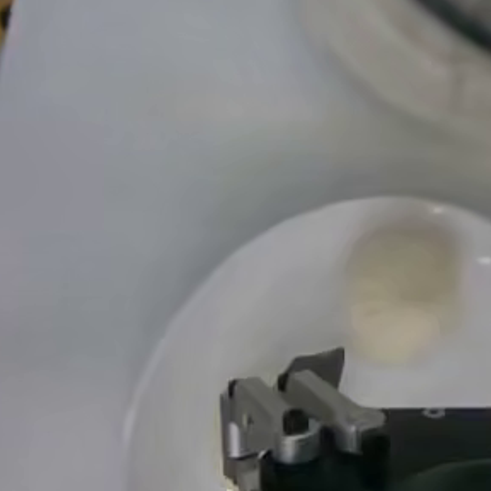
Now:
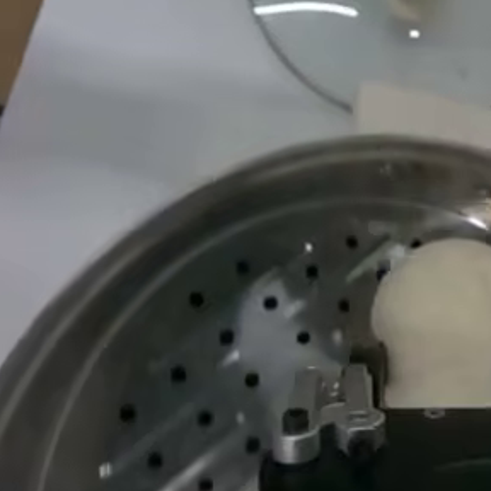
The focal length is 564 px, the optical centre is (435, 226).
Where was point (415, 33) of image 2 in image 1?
out of view
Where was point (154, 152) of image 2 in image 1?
out of view
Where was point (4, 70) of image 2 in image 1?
out of view
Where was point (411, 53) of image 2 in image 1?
out of view
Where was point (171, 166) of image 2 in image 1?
out of view
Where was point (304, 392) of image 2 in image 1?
on the gripper
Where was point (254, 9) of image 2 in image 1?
out of view
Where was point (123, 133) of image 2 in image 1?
out of view
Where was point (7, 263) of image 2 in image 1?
out of view
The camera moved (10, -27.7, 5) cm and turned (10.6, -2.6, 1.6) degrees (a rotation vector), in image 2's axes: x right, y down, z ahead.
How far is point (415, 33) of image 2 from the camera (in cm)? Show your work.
Same point in image 1: out of view, so can't triangulate
Depth ~ 50.3 cm
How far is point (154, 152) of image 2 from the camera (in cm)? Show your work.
Same point in image 1: out of view, so can't triangulate
Depth ~ 41.5 cm
